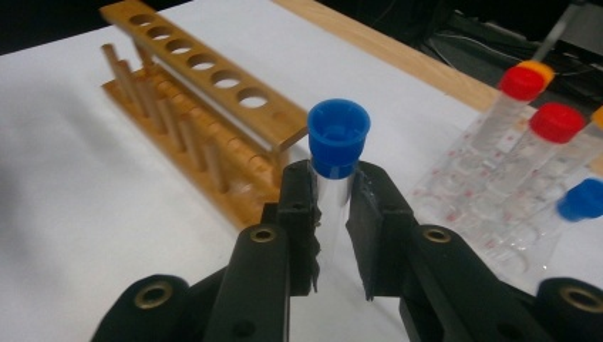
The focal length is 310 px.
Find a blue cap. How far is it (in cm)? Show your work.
Pixel: (337, 117)
Opposite edges: (309, 138), (364, 138)
Apparent span = 364 - 309 = 55 px
Real span: about 1.2 cm
Distance = focal length * real span / apparent span = 310 * 1.2 / 55 = 6.8 cm
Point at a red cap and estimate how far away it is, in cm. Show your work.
Pixel: (558, 121)
Opposite edges: (548, 140), (565, 106)
Apparent span = sqrt((565 - 548)^2 + (140 - 106)^2) = 38 px
Real span: about 2.0 cm
Distance = focal length * real span / apparent span = 310 * 2.0 / 38 = 16.3 cm
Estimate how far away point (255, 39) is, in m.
0.43
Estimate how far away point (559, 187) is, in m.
0.20
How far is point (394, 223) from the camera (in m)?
0.07
